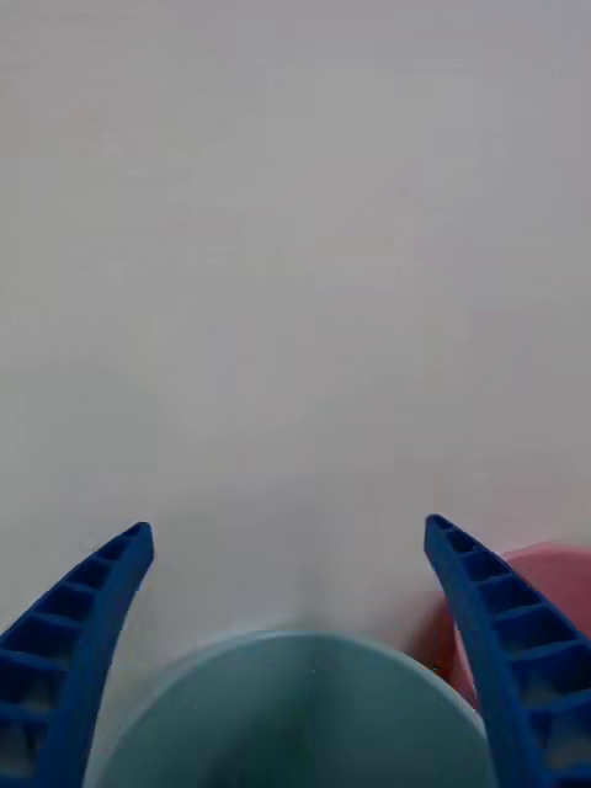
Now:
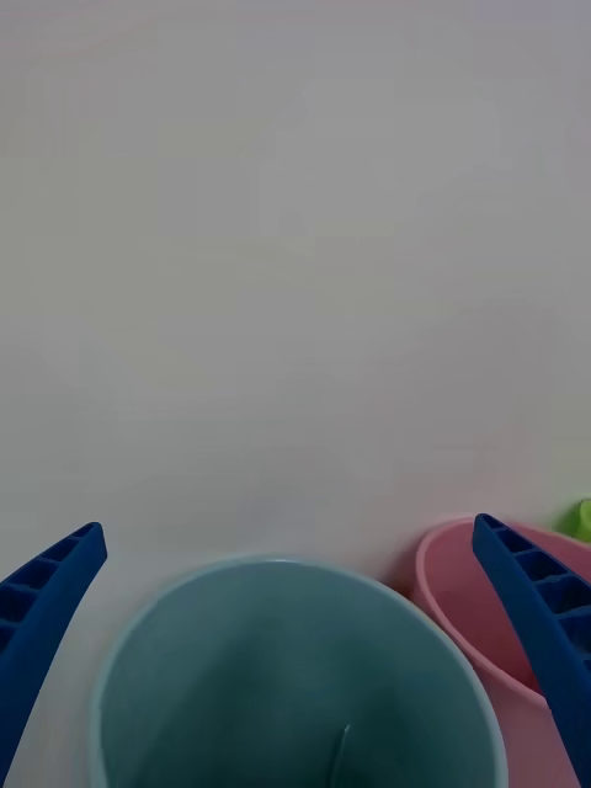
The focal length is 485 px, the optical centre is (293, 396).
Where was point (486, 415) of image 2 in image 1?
[532, 436]
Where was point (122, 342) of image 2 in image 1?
[50, 432]
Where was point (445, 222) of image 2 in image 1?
[449, 215]
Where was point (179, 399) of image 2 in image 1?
[135, 483]
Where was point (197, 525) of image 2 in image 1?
[186, 610]
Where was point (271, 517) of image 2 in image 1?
[274, 589]
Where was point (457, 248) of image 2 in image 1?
[470, 245]
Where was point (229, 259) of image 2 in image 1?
[166, 312]
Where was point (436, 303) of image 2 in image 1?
[450, 317]
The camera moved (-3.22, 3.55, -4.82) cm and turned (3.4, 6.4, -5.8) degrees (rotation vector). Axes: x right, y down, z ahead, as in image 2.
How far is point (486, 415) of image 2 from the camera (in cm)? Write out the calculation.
In image 1: (532, 436)
Lens distortion: small
Without the rotation = (532, 436) rotated by (-3.4, -6.4, 5.8) degrees = (463, 483)
Disparity in y = 483 - 415 = 68 px
Pixels from centre = 483 - 396 = 87 px
Depth = (focal length * move down - pixels from centre * move ahead) / disparity = (485 * 3.55 - 87 * (-4.82)) / 68 = (1721.75 - (-419.34)) / 68 = 2141.09 / 68 = 31.5 cm
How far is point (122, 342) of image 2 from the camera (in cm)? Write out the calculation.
In image 1: (50, 432)
Lens distortion: small
Without the rotation = (50, 432) rotated by (-3.4, -6.4, 5.8) degrees = (-28, 435)
Disparity in x = -28 - 122 = -150 px
Pixels from centre = -28 - 293 = -321 px
Depth = (focal length * move right - pixels from centre * move ahead) / disparity = (485 * (-3.22) - (-321) * (-4.82)) / (-150) = (-1561.7 - 1547.22) / (-150) = -3108.92 / (-150) = 20.7 cm
